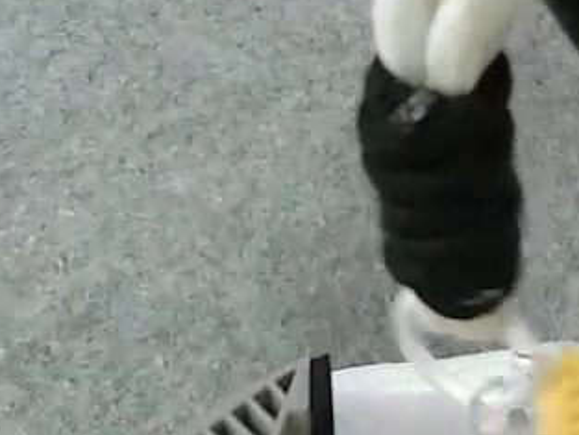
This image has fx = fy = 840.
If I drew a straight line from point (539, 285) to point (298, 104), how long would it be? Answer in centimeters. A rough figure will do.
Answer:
roughly 14 centimeters
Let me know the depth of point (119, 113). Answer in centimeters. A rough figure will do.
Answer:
roughly 38 centimeters
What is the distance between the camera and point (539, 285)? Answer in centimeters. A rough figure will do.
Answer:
roughly 36 centimeters
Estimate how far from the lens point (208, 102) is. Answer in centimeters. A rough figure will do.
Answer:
roughly 39 centimeters
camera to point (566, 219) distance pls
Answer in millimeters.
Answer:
roughly 375 millimeters
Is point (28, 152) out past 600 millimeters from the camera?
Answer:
no
